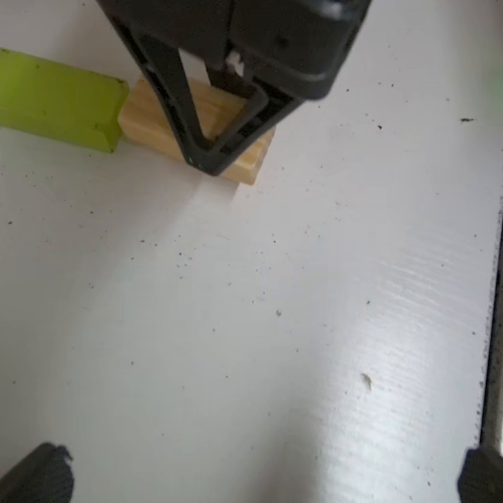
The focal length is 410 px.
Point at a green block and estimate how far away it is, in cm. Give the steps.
Position in the image: (41, 96)
Edge pixels: (39, 135), (59, 63)
Apparent size = √((59 − 39)² + (135 − 63)²) = 75 px
True size ≈ 3.2 cm
Depth = focal length × true size ÷ apparent size = 410 × 3.2 ÷ 75 = 17.5 cm
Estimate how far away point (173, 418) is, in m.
0.15
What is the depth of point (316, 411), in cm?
15.9
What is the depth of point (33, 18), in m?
0.21
